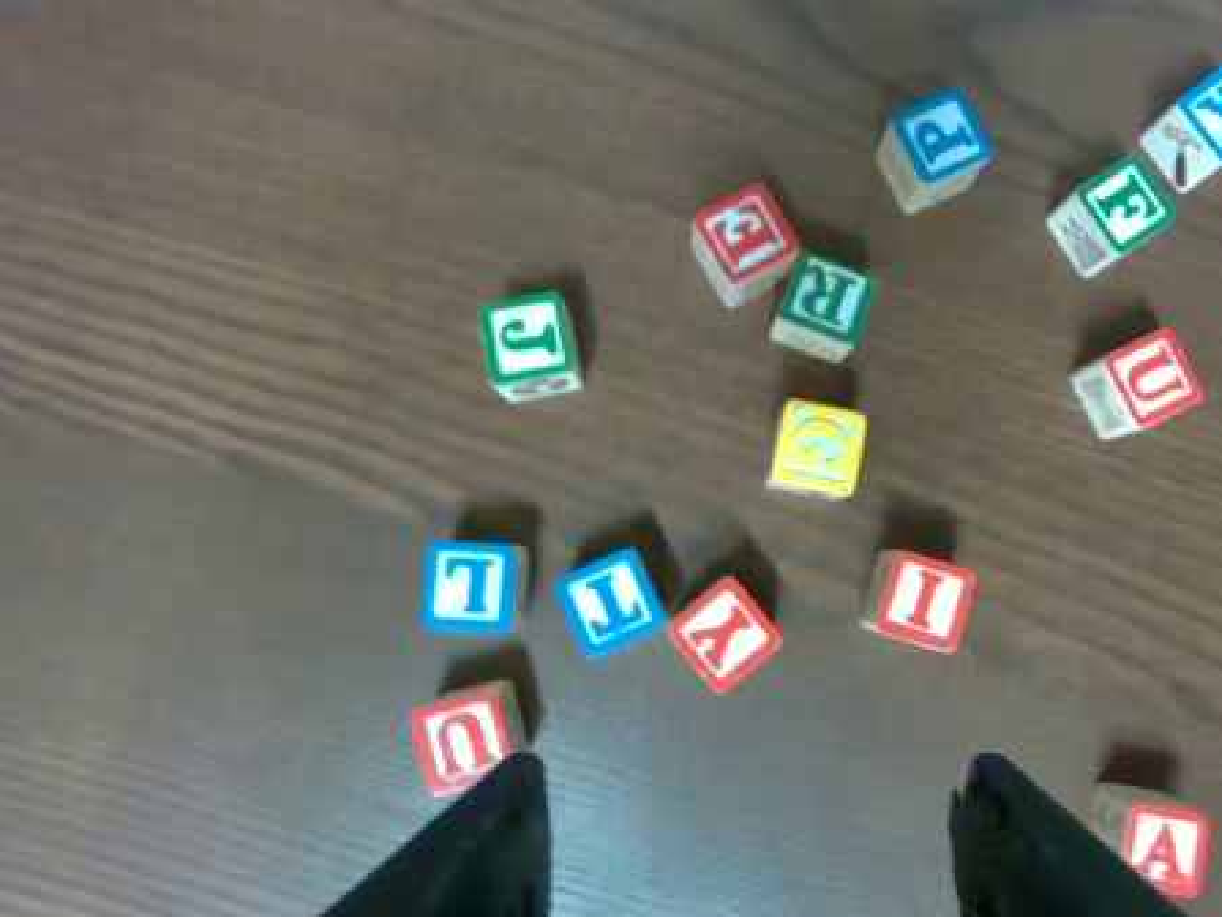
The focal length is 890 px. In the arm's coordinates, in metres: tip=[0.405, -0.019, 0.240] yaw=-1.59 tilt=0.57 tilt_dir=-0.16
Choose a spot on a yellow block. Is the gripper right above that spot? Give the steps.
Yellow block: pixel (822, 440)
Spot straight below the gripper: (686, 653)
Gap right in the image ~ 0.047 m
Gap up in the image ~ 0.076 m
Image right, in the arm's axes = (cos(yaw), sin(yaw)) = (cos(-1.59), sin(-1.59)) = (-0.019, -1.000)
Image up, in the arm's axes = (-sin(yaw), cos(yaw)) = (1.000, -0.019)
Move = gap right * image right + gap up * image up = 0.047 * (-0.019, -1.000) + 0.076 * (1.000, -0.019) = (0.075, -0.048) m
Target = tip + move = (0.405, -0.019) + (0.075, -0.048) = (0.480, -0.067) m
Length of the move = sqrt(0.075**2 + (-0.048)**2) = 0.089 m
Lined up (within 0.02 m)? 0.089 >= 0.02, so no
